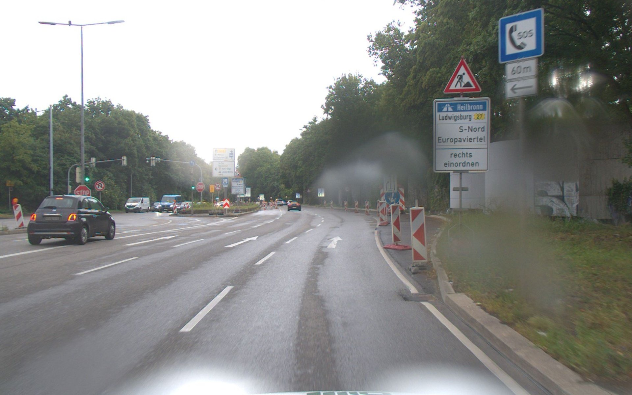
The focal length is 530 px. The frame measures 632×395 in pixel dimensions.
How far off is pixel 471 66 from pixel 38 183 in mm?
61180

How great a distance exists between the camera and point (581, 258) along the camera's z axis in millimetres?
10177

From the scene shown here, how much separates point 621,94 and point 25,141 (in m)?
59.8

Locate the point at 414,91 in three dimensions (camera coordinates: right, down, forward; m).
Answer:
(5.17, -5.47, 29.52)

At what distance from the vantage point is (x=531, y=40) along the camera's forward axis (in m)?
7.04

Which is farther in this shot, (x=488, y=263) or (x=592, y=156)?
(x=592, y=156)

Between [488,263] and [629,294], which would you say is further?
[488,263]

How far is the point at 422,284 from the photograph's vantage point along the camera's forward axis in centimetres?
902

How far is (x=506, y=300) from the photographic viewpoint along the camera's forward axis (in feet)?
22.4

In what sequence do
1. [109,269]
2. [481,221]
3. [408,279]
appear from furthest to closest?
1. [481,221]
2. [109,269]
3. [408,279]

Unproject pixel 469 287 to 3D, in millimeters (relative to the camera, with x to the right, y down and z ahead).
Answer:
(2156, 1285, 7719)

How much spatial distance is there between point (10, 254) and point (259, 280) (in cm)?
768

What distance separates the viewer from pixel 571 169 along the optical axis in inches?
1086

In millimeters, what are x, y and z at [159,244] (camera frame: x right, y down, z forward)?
(-5076, 1488, 16725)

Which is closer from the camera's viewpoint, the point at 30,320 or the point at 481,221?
the point at 30,320

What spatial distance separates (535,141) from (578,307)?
79.8 feet

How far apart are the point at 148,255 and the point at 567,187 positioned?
2251cm

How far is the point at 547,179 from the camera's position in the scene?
28.5 m

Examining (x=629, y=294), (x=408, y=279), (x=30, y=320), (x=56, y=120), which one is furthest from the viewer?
(x=56, y=120)

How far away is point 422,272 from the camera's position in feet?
34.7

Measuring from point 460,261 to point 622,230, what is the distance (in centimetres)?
633

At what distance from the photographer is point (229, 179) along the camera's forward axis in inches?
2000

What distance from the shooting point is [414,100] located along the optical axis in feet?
98.6
